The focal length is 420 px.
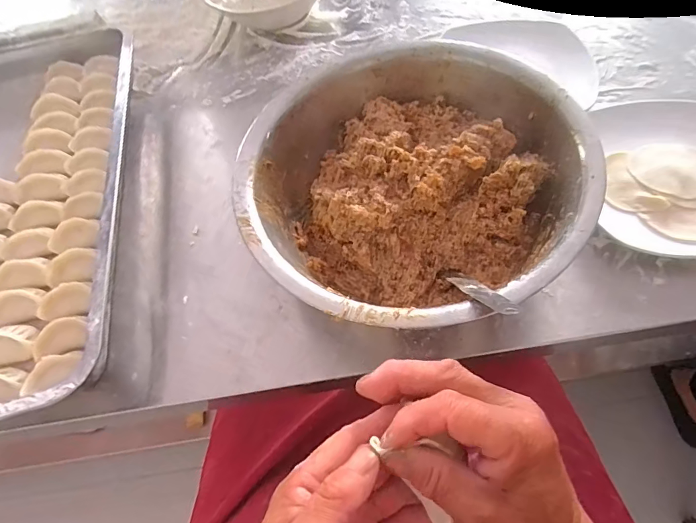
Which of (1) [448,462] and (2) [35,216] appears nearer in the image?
(1) [448,462]

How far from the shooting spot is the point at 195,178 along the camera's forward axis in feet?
1.57

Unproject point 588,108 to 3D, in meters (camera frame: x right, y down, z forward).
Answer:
(0.249, -0.158, 0.405)

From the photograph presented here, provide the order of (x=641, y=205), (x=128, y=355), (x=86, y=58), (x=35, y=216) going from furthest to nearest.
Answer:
1. (x=86, y=58)
2. (x=35, y=216)
3. (x=128, y=355)
4. (x=641, y=205)

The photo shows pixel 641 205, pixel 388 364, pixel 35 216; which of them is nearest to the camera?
pixel 388 364

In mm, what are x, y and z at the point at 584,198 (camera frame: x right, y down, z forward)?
(172, -46, 285)

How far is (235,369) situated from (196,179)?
0.741 feet

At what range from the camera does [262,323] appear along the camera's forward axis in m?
0.37

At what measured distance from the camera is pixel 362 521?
220 millimetres

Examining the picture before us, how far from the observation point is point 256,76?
53.7 cm

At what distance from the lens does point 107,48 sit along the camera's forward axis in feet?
1.88

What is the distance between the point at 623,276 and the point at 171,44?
0.63m

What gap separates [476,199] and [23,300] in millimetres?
408

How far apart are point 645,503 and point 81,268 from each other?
1011mm

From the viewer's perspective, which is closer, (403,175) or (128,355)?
(403,175)

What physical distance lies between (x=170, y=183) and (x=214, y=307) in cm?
18.7

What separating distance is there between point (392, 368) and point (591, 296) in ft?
0.70

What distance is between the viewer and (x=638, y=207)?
1.129 ft

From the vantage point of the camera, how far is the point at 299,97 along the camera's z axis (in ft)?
1.27

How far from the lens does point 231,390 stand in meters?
0.35

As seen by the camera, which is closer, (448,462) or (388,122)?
(448,462)

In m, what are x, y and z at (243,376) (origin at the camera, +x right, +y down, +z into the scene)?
(-0.083, 0.094, 0.351)

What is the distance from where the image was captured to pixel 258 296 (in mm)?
386
